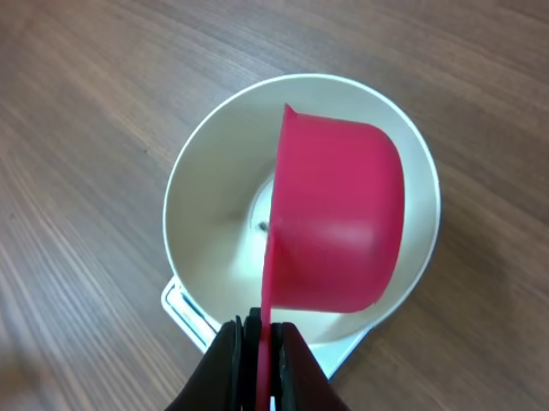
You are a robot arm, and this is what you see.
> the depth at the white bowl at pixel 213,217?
28.2 cm
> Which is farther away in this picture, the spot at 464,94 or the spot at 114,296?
the spot at 114,296
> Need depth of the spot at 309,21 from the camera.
36.7 cm
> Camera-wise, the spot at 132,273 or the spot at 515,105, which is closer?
the spot at 515,105
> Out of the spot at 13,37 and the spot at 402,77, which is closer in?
the spot at 402,77
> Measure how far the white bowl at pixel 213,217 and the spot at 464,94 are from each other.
22.6 cm
